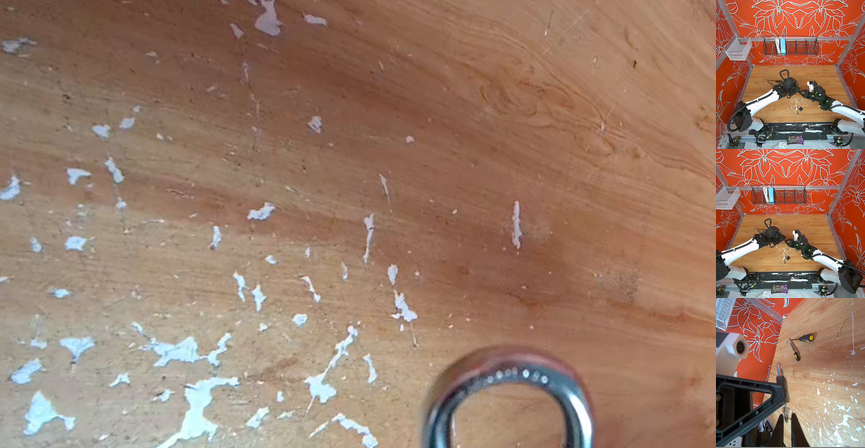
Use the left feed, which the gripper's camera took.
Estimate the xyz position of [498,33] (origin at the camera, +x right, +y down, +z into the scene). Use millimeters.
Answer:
(83, -105, 303)

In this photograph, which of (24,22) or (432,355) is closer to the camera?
(24,22)

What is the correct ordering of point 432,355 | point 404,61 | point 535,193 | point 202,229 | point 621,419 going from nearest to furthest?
point 202,229 → point 404,61 → point 432,355 → point 535,193 → point 621,419

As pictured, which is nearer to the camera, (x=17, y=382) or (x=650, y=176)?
(x=17, y=382)

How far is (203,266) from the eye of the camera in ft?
0.80

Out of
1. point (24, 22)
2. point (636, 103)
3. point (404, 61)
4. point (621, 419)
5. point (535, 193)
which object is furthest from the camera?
point (621, 419)

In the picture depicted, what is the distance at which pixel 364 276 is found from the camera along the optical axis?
0.912 ft

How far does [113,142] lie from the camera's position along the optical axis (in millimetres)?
228

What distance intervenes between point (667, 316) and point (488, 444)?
21.1 centimetres

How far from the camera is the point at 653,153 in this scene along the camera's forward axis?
0.38 m

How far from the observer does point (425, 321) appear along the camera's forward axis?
297 millimetres

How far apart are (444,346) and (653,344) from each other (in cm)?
22.8

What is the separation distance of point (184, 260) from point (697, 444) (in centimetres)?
49.4

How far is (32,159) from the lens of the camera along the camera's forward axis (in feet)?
0.72

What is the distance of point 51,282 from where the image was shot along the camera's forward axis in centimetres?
22.3

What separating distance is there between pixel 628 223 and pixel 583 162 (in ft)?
0.24

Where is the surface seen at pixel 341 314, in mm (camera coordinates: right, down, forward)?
(-5, 42, 274)

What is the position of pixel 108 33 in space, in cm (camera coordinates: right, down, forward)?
(-8.5, -6.4, 22.4)

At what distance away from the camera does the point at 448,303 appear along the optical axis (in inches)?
11.93

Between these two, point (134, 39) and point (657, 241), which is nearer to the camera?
point (134, 39)

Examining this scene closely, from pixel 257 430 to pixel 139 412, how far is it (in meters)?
0.05

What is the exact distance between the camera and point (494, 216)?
1.028 ft

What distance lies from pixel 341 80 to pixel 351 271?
3.40 inches
